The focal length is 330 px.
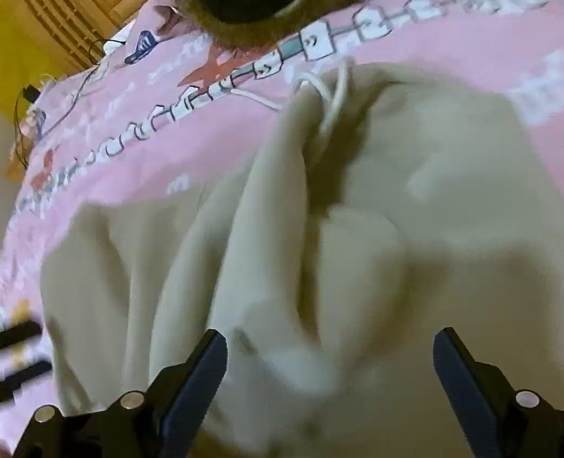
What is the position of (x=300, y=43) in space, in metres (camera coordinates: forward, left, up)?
(0.353, -0.015, 0.216)

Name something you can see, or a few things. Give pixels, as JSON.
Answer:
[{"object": "white drawstring", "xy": [330, 96]}, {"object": "loose ridge", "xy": [270, 215]}]

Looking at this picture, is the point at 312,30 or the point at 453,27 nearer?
the point at 453,27

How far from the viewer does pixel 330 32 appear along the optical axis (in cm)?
33.8

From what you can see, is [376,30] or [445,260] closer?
[445,260]

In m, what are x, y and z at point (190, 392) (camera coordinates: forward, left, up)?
(0.083, 0.026, -0.044)

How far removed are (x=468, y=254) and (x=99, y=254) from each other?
0.255 metres

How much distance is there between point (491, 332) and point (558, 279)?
1.99 inches

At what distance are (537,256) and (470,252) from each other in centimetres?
4.1

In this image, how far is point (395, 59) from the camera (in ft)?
0.898

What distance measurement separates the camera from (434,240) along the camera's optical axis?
0.564 feet

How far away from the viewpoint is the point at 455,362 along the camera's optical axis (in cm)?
8.4

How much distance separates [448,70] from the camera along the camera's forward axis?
241 mm

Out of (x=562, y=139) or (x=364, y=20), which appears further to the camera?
(x=364, y=20)

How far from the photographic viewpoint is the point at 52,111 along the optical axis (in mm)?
861

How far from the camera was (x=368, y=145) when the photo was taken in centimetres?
21.0

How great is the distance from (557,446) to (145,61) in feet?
2.417

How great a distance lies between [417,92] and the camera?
0.680 feet
